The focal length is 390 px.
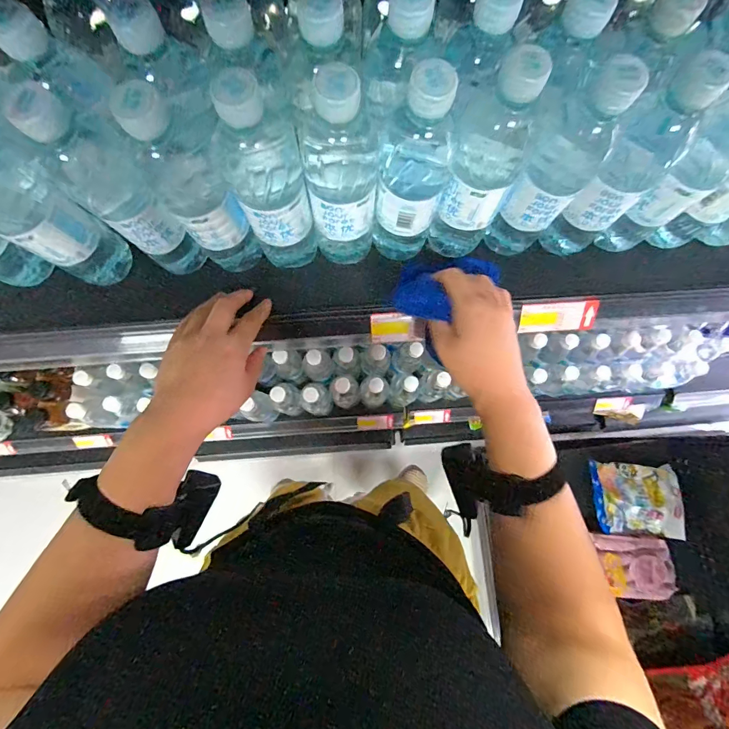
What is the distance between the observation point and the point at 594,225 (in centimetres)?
40.0

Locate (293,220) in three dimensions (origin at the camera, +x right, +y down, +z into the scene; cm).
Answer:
(-6.6, -13.3, 36.1)

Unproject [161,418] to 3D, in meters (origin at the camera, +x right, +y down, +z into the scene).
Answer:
(-0.179, 0.048, 0.344)

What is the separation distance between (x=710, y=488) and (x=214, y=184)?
117.0 centimetres

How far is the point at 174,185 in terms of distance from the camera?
34.4cm

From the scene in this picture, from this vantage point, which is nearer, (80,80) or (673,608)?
(80,80)

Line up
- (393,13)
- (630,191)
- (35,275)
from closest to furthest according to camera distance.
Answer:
(393,13) → (630,191) → (35,275)

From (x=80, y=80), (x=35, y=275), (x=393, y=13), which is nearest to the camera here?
(x=393, y=13)

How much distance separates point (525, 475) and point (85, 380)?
34.07 inches

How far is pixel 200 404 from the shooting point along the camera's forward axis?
13.99 inches

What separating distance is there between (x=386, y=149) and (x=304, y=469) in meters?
1.325

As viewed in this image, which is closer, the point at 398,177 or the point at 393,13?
the point at 393,13

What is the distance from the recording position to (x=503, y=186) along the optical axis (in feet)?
1.108

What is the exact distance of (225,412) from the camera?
1.221 ft

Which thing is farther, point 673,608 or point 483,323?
point 673,608

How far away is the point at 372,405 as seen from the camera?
965mm

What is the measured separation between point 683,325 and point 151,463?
100.1cm

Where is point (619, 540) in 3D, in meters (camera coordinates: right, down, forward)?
(0.599, 0.414, 0.913)

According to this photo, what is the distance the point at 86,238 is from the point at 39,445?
38.64 inches

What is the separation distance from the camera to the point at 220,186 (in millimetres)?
346

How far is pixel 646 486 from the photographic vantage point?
92.8 centimetres

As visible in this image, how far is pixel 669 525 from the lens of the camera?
92.6 centimetres

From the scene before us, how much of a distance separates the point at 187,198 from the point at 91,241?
0.124 metres
